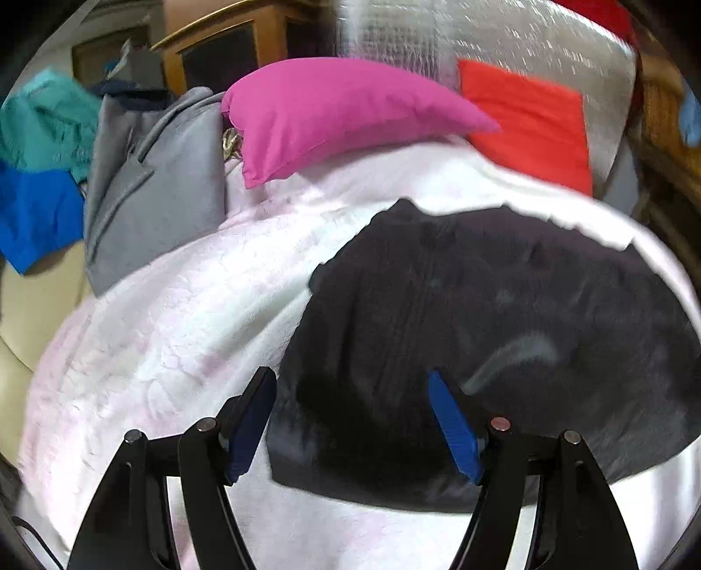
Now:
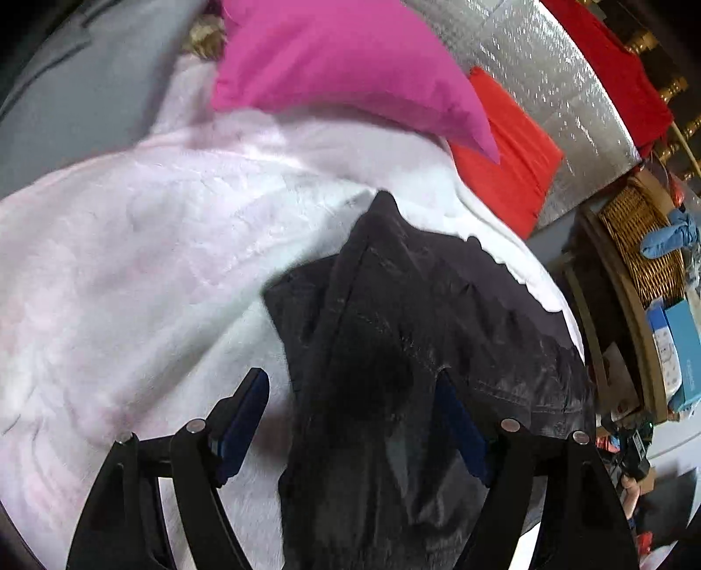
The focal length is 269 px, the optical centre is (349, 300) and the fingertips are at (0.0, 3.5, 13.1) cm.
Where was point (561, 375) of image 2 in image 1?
[629, 290]
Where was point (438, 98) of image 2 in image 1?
[400, 107]
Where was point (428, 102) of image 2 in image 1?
[392, 114]
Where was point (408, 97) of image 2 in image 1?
[373, 121]
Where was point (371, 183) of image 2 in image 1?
[397, 196]
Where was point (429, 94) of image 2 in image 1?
[389, 108]
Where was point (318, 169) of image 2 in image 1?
[355, 202]
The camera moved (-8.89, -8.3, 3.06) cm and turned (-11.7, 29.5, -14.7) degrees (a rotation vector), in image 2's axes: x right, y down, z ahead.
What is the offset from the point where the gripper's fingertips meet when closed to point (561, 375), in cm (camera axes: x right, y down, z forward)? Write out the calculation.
Match in image 1: (629, 290)
Lens distortion: too large to triangulate
Estimated depth: about 22.3 cm
Right of the camera: about 23.6 cm
Down from the camera: about 8.4 cm
From the fingertips = (right, down, depth) - fingertips = (23.6, 8.4, 22.3) - (0.0, 3.5, 13.1) = (23.6, 4.9, 9.2) cm
Between the fingers? no
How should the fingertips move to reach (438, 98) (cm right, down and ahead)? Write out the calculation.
Match in image 1: (400, 107)
Lens distortion: significant, but it mostly cancels in the depth
Without the rotation = (400, 107) rotated by (11.7, -29.5, 14.7) degrees = (321, 17)
Disparity in x = 321 - 438 = -117 px
Pixels from centre = 321 - 349 = -28 px
Depth = (focal length * move right - pixels from centre * move ahead) / disparity = (269 * (-8.89) - (-28) * 3.06) / (-117) = (-2391.41 - (-85.68)) / (-117) = -2305.73 / (-117) = 19.7 cm
Right of the camera: about 8.7 cm
Down from the camera: about -19.6 cm
From the fingertips = (right, down, depth) - fingertips = (8.7, -19.6, 19.7) - (0.0, 3.5, 13.1) = (8.7, -23.1, 6.6) cm
Between the fingers? no
